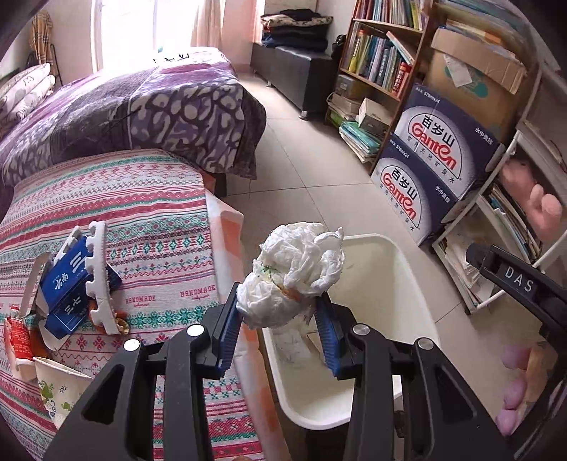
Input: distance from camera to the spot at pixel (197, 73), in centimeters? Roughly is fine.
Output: 48 cm
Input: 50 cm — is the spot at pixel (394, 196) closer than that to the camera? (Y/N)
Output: N
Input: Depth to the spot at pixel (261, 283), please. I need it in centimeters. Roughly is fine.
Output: 9 cm
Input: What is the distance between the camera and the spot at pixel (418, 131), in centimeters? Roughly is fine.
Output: 58 cm
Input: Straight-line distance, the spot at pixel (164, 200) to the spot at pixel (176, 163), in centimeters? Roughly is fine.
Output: 12 cm
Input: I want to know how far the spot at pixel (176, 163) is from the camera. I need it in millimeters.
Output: 372 mm
